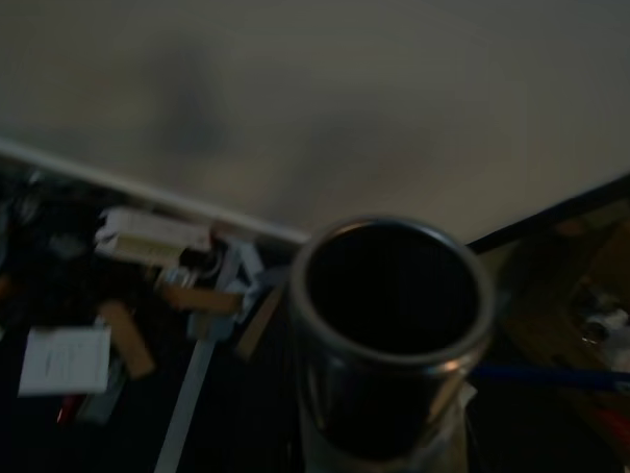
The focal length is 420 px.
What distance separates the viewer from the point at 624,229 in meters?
0.786

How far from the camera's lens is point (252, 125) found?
0.386m

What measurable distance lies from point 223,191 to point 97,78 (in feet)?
0.690

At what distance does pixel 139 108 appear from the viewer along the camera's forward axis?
39.5 cm

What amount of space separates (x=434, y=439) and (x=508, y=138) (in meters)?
0.307

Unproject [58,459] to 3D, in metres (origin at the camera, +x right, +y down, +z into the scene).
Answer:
(-0.379, 0.330, 0.608)

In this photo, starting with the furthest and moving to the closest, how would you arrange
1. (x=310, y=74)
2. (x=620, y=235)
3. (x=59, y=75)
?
(x=620, y=235)
(x=59, y=75)
(x=310, y=74)

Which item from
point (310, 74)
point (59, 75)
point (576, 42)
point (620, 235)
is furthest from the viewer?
point (620, 235)

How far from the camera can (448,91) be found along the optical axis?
299 millimetres

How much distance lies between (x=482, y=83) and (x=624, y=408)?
29.57 inches

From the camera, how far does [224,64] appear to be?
316mm

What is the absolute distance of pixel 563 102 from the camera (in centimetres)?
28.8

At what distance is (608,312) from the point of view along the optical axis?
826mm

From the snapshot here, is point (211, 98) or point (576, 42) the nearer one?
point (576, 42)

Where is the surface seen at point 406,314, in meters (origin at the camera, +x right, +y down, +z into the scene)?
(0.020, 0.017, 0.092)

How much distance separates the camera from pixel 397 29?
25.8cm

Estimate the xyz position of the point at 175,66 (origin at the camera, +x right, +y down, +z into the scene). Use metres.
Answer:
(-0.111, -0.136, 0.328)

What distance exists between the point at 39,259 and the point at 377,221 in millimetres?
692

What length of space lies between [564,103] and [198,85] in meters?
0.281

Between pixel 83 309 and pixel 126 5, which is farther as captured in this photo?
pixel 83 309

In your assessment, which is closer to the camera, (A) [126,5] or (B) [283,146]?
(A) [126,5]

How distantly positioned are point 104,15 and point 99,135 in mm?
200

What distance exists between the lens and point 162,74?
0.340m
